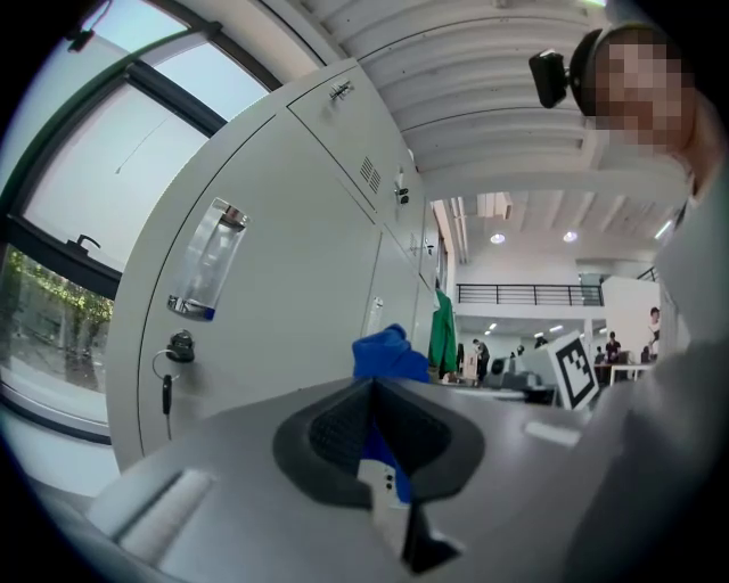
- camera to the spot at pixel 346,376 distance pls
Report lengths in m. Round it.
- 0.28 meters
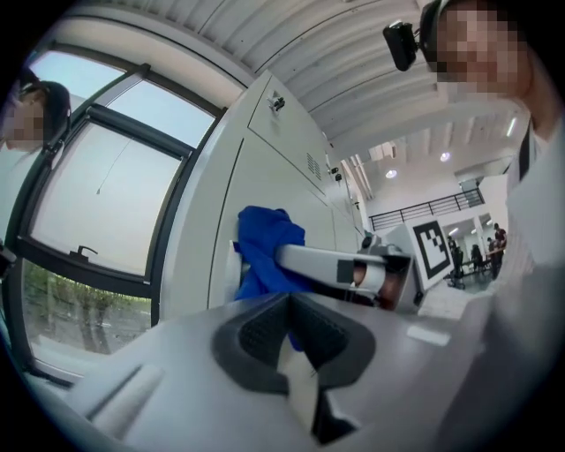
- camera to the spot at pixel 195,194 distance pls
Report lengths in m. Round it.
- 0.11 meters
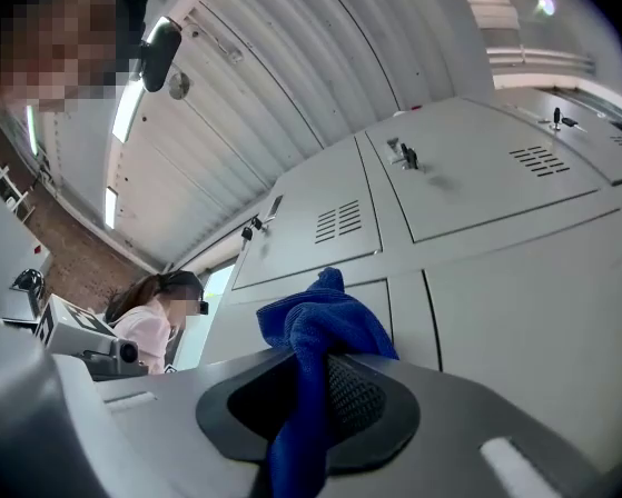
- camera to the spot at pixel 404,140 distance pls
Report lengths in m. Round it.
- 0.27 meters
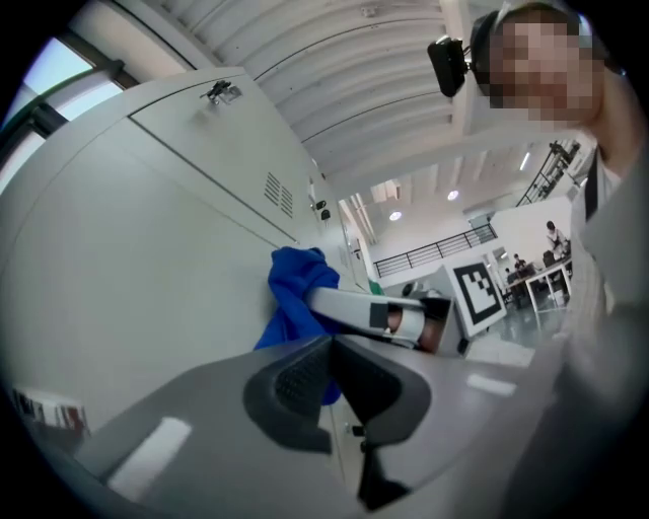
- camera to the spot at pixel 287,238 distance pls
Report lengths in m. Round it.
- 0.22 meters
